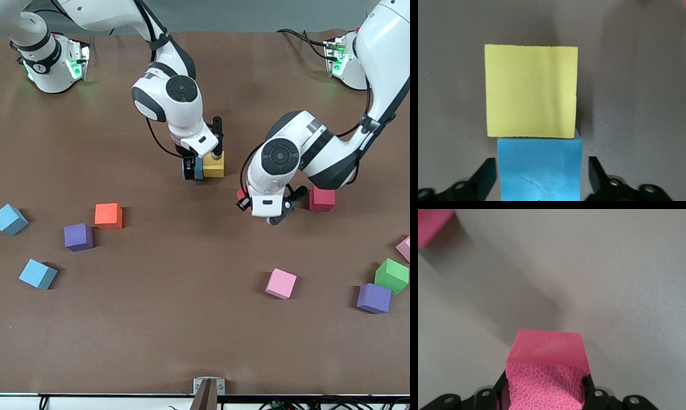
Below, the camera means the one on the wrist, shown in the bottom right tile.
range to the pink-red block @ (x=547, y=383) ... 13.5 cm
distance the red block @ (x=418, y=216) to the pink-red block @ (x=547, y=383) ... 18.7 cm
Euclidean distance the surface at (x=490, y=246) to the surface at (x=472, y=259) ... 2.7 cm
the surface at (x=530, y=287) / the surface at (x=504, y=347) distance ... 8.7 cm
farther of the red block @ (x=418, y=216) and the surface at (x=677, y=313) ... the surface at (x=677, y=313)
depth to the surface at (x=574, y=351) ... 15.8 cm
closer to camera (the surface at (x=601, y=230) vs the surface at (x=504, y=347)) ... the surface at (x=601, y=230)
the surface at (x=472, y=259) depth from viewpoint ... 22.4 cm
